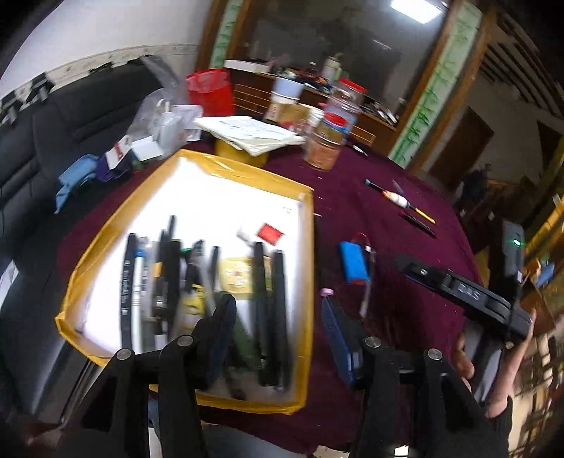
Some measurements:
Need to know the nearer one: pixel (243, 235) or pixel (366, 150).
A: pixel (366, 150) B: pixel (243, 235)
B
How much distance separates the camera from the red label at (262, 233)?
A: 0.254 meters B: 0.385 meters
A
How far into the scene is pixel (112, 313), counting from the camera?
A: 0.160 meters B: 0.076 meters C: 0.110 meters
A
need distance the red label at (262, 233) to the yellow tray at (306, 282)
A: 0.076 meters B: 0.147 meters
A
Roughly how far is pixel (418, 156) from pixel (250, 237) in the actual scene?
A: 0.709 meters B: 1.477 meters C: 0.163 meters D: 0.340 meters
B
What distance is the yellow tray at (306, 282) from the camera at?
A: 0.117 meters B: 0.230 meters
B
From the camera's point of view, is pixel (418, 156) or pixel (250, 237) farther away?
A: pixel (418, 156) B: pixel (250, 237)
A
